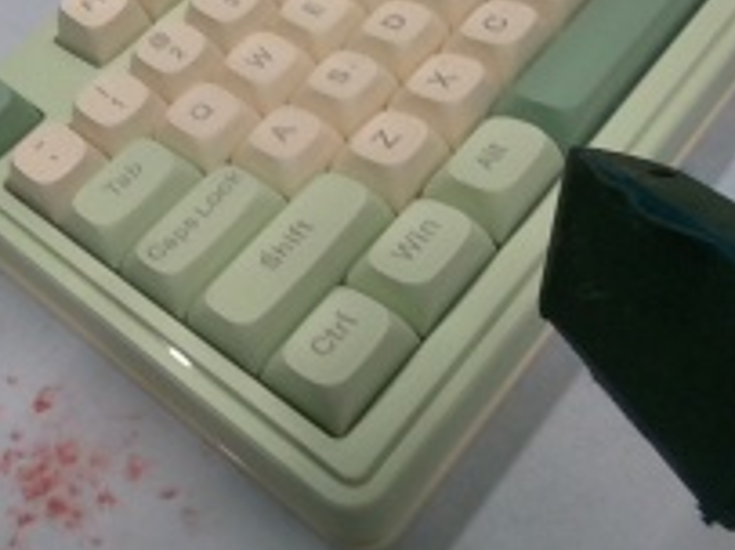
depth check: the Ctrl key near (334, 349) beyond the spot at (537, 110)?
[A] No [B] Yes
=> A
